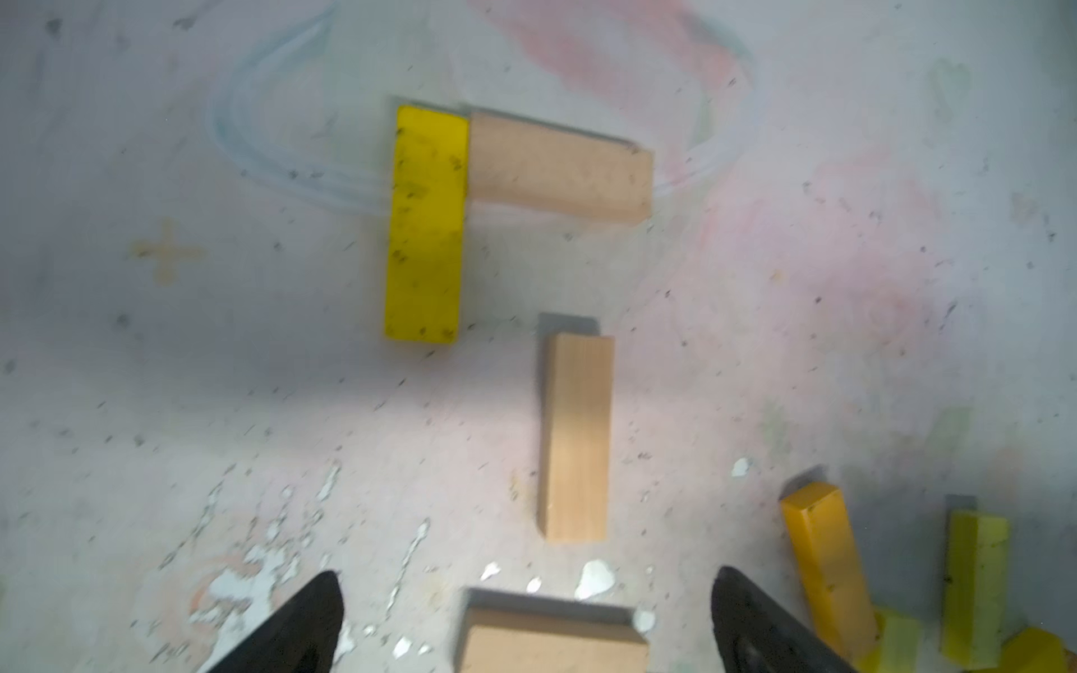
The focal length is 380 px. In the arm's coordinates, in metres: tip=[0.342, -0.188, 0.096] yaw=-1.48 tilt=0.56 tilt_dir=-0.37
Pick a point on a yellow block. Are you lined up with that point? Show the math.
Yellow block: pixel (424, 225)
Going straight down, the gripper lands at: (478, 480)
Gap right in the picture ~ -0.025 m
Gap up in the picture ~ 0.105 m
Picture right, in the arm's axes = (cos(yaw), sin(yaw)) = (cos(-1.48), sin(-1.48)) = (0.091, -0.996)
Picture up, in the arm's axes = (-sin(yaw), cos(yaw)) = (0.996, 0.091)
Move = gap right * picture right + gap up * picture up = -0.025 * (0.091, -0.996) + 0.105 * (0.996, 0.091) = (0.102, 0.034) m
New position = tip + move = (0.342, -0.188) + (0.102, 0.034) = (0.444, -0.154) m
Distance to move = sqrt(0.102**2 + 0.034**2) = 0.108 m
Lined up (within 0.02 m)? 0.108 >= 0.02, so no
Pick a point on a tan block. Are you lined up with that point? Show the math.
Tan block: pixel (559, 169)
Going straight down, the gripper lands at: (478, 480)
Gap right in the picture ~ 0.035 m
Gap up in the picture ~ 0.133 m
Picture right, in the arm's axes = (cos(yaw), sin(yaw)) = (cos(-1.48), sin(-1.48)) = (0.091, -0.996)
Picture up, in the arm's axes = (-sin(yaw), cos(yaw)) = (0.996, 0.091)
Move = gap right * picture right + gap up * picture up = 0.035 * (0.091, -0.996) + 0.133 * (0.996, 0.091) = (0.136, -0.023) m
New position = tip + move = (0.342, -0.188) + (0.136, -0.023) = (0.478, -0.211) m
Distance to move = sqrt(0.136**2 + (-0.023)**2) = 0.138 m
Lined up (within 0.02 m)? 0.138 >= 0.02, so no
